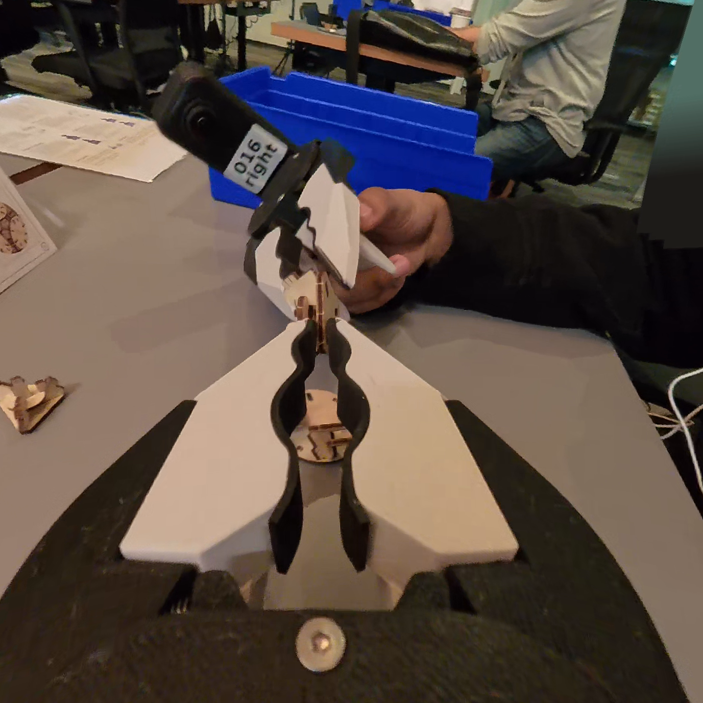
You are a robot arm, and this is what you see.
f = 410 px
How far is the point at column 643, row 395 from where the picture was taken?
Answer: 42.2 cm.
Figure out whether the point at column 53, row 67 or the point at column 615, row 466 is nearer the camera.
Answer: The point at column 615, row 466.
What's the camera depth reading for the point at column 529, row 153?
Answer: 168.4 cm.
Work out how far the point at column 348, row 99 is from the camera's viewpoint.
Answer: 53.3 cm.
Estimate the extra distance from the camera to the point at column 638, row 294 compared with the point at column 340, row 312.
Answer: 12.9 cm.
How far do you reckon the point at column 643, row 395 is from the point at column 348, row 99?
Answer: 47.9 cm.
